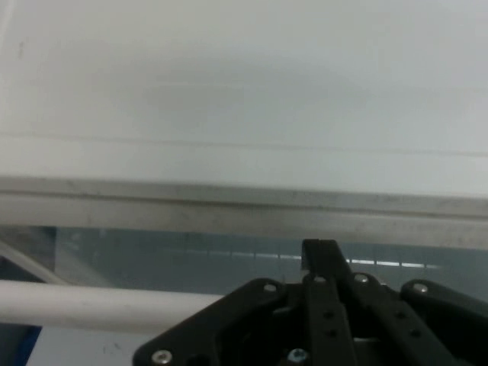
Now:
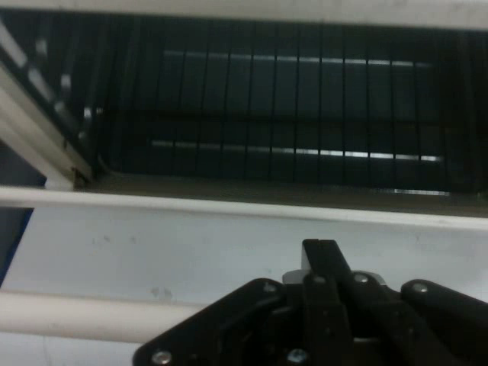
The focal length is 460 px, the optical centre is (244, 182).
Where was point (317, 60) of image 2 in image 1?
hidden
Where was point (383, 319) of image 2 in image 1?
on the gripper
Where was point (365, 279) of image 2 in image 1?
on the gripper
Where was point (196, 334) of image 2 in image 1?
on the gripper
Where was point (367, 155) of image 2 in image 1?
[375, 262]
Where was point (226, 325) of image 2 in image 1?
on the gripper
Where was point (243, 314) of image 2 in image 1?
on the gripper
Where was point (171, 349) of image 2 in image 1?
on the gripper
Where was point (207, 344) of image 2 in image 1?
on the gripper
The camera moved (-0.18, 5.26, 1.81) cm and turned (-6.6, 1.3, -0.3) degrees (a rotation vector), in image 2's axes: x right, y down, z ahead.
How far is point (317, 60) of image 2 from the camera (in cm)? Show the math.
Match in image 1: hidden, so can't triangulate
Depth ≈ 49.0 cm
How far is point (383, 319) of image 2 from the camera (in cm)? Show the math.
Match in image 1: it moves with the camera, so can't triangulate
Depth ≈ 11.0 cm
